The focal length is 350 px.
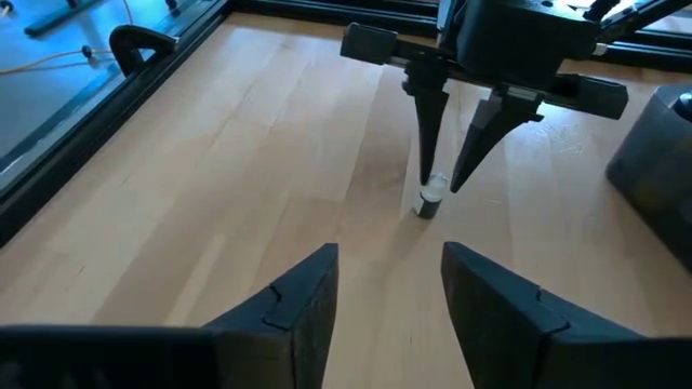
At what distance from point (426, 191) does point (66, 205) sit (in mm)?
299

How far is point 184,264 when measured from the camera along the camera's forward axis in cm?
26.1

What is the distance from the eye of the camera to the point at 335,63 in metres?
0.444

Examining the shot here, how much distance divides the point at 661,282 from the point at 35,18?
302.9 centimetres

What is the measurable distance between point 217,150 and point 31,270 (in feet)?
0.548

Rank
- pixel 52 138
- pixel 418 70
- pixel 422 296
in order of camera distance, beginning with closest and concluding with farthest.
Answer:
1. pixel 418 70
2. pixel 422 296
3. pixel 52 138

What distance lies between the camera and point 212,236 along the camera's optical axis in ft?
0.909

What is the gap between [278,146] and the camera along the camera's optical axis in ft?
1.132

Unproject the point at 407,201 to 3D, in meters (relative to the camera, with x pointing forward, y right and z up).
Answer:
(0.308, 0.051, -0.003)

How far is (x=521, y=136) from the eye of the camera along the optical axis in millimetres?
369

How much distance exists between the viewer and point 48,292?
243 mm

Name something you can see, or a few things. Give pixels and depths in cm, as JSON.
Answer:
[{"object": "small bottle", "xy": [431, 195], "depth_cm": 28.2}]

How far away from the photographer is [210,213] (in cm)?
29.1

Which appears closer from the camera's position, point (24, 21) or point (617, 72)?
point (617, 72)

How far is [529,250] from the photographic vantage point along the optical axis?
0.281m

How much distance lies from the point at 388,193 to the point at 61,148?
0.978 feet

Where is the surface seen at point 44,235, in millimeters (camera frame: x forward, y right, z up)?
(272, -239, -29)
